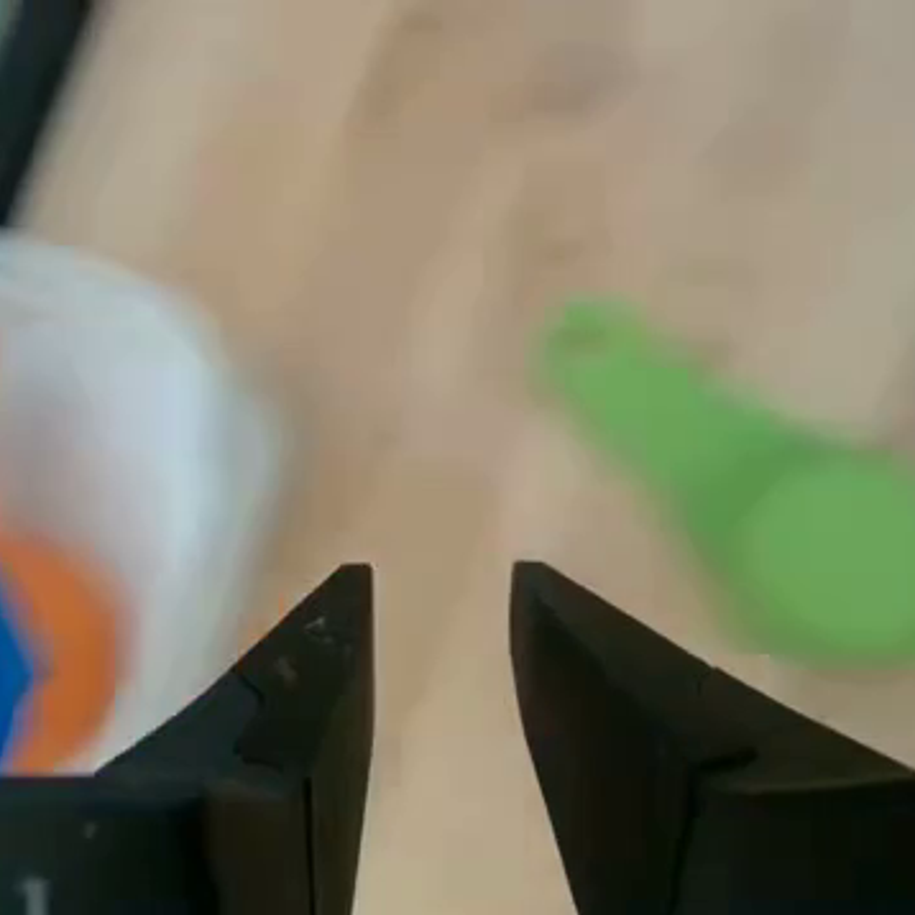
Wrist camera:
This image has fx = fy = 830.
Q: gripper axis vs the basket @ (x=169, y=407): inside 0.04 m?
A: No
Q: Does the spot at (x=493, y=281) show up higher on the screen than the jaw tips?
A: Yes.
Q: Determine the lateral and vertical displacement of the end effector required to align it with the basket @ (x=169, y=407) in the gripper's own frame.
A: The alignment correction needed for the basket @ (x=169, y=407) in the gripper frame is 8 cm left and 2 cm down.
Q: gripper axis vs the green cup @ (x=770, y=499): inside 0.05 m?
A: No
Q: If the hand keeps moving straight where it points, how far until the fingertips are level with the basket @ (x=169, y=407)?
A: Counting only the direction the gripper points, the basket @ (x=169, y=407) is ahead of the jaw tips by 18 cm.
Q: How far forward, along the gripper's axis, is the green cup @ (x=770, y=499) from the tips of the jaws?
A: Only counting the approach direction, the green cup @ (x=770, y=499) is forward of the fingertip plane by 10 cm.
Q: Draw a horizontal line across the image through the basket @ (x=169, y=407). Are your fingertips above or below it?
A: The fingertips appear below the basket @ (x=169, y=407) in the image.
